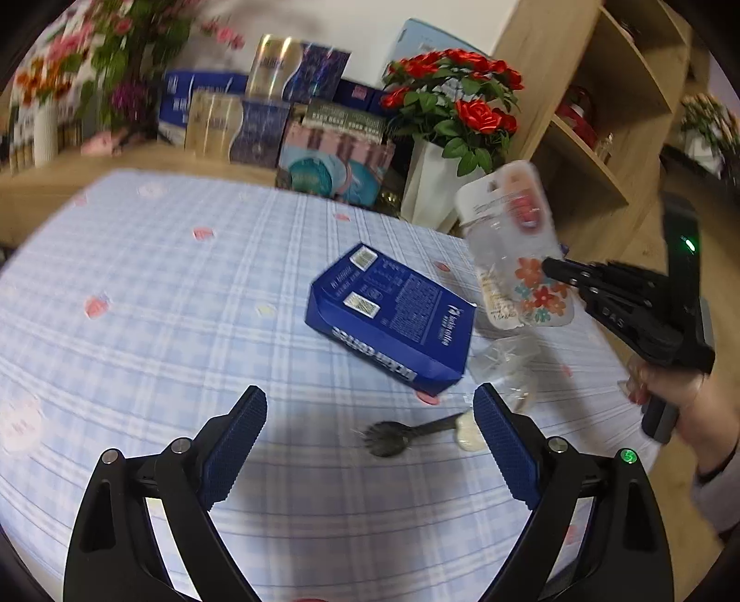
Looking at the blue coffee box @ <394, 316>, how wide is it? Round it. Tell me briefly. The width of the blue coffee box @ <394, 316> is 15 cm.
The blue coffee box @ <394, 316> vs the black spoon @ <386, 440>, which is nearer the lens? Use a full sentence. When the blue coffee box @ <394, 316> and the black spoon @ <386, 440> are compared by distance to the camera, the closer is the black spoon.
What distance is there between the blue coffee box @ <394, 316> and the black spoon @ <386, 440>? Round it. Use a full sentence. The distance from the blue coffee box @ <394, 316> to the black spoon @ <386, 440> is 11 cm.
